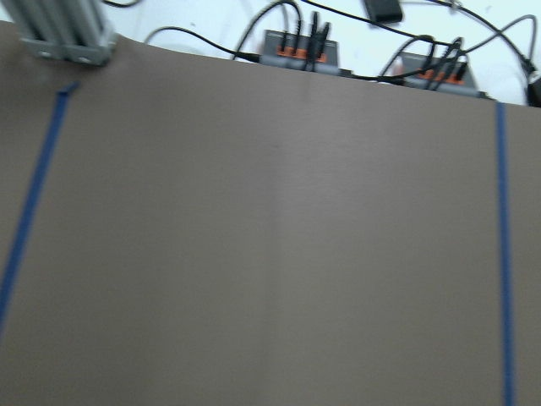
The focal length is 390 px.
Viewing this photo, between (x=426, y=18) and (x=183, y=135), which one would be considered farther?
(x=426, y=18)

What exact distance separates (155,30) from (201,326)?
386 millimetres

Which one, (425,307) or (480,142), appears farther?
(480,142)

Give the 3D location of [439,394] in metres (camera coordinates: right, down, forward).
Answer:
(0.142, 0.162, 0.328)

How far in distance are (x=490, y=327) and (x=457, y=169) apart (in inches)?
5.98

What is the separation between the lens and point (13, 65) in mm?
366

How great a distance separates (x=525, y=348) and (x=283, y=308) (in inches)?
8.75

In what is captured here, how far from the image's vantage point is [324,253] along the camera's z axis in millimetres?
349

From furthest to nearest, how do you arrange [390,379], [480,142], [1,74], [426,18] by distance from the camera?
[426,18] > [480,142] > [1,74] > [390,379]

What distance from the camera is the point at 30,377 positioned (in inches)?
11.55

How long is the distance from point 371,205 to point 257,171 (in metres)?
0.112

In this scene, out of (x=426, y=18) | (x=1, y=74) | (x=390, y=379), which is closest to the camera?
(x=390, y=379)

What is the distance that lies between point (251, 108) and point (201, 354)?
22.8 cm

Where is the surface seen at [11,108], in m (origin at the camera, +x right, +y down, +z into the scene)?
(-0.235, -0.084, 0.352)

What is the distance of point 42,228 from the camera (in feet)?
1.064

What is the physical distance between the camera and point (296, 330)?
0.328m

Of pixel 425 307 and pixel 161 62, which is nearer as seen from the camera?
pixel 425 307

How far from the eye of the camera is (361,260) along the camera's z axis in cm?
35.2

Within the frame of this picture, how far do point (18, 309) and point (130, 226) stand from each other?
10.4 centimetres

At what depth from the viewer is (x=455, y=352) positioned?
340mm

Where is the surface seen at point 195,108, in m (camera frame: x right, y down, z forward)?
(-0.073, -0.090, 0.377)

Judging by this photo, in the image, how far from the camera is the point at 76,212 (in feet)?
1.088

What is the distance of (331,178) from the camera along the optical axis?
372 mm
